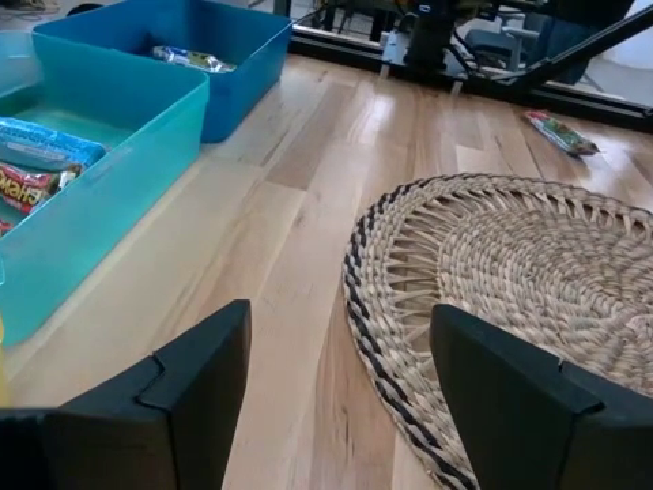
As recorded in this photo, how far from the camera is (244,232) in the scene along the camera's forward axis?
0.313 meters

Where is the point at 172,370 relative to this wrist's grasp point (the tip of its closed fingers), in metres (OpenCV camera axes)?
(-0.030, 0.000, -0.042)

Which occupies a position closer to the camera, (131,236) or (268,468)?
(268,468)

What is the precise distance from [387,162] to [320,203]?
11.3 centimetres

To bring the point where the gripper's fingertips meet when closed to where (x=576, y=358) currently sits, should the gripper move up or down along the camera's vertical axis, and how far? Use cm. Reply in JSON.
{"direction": "down", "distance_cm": 4.7}

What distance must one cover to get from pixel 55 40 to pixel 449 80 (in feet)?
1.664

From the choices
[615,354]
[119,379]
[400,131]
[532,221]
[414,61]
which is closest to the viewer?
[119,379]

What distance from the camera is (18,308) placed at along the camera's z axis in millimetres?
203

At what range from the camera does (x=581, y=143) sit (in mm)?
538

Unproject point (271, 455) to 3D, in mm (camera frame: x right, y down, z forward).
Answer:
(-24, 92, 191)

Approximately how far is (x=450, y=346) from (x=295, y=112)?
448mm

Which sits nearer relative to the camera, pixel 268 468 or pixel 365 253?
pixel 268 468

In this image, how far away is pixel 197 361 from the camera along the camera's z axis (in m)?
0.071

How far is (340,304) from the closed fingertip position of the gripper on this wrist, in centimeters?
16.4

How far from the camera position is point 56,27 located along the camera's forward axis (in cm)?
40.1

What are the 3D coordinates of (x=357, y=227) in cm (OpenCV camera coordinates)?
(2.3, -1.3, 33.2)

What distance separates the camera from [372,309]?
265mm

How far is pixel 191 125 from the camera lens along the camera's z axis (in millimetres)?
346

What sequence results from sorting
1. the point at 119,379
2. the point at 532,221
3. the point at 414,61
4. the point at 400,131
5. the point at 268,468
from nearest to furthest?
the point at 119,379
the point at 268,468
the point at 532,221
the point at 400,131
the point at 414,61

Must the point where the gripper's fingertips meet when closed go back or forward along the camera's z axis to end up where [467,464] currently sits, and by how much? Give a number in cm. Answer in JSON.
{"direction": "forward", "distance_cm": 8.7}

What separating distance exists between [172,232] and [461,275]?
20.2cm

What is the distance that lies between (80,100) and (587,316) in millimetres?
446

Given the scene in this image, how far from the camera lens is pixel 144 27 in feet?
1.764

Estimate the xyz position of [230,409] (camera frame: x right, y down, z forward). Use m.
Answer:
(-0.019, 0.033, 0.087)

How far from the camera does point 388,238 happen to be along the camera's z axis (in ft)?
1.073

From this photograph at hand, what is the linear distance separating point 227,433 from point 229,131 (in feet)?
1.224
